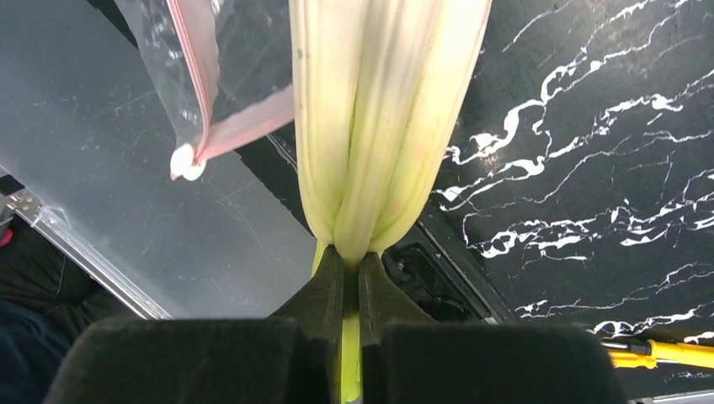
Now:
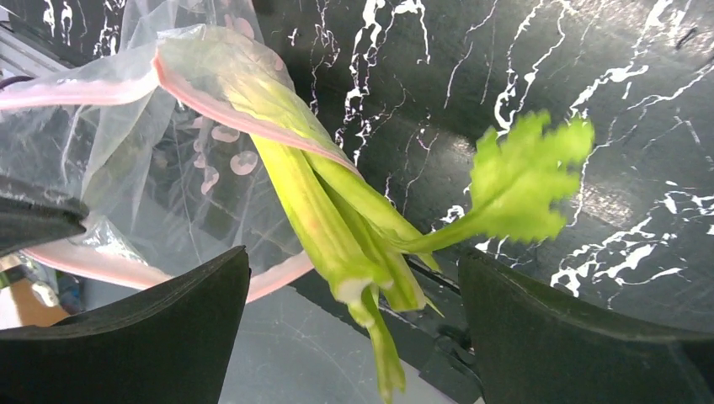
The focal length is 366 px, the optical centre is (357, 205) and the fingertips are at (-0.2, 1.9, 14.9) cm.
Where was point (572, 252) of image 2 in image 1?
[524, 221]
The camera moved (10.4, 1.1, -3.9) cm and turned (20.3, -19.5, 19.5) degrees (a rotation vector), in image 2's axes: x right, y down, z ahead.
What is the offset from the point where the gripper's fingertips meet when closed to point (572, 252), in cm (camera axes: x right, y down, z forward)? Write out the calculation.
In image 1: (524, 221)
Lens distortion: small
Corrected for the turn = (524, 221) rotated by (-20.3, 19.5, -19.5) degrees = (747, 275)
Shift in x = 747 - 572 = 175 px
Pixels from centre = 747 - 357 = 390 px
Depth = (focal length * move right - pixels from centre * move ahead) / shift = (366 * 10.4 - 390 * (-3.9)) / 175 = (3806.4 - (-1521)) / 175 = 5327.4 / 175 = 30.4 cm
Right of the camera ~ 18.0 cm
Down from the camera ~ 4.0 cm
From the fingertips = (right, down, depth) - fingertips = (18.0, 4.0, 30.4) - (-0.2, 1.9, 14.9) = (18.2, 2.1, 15.5) cm
If I closed now, would that point be between the fingertips? no
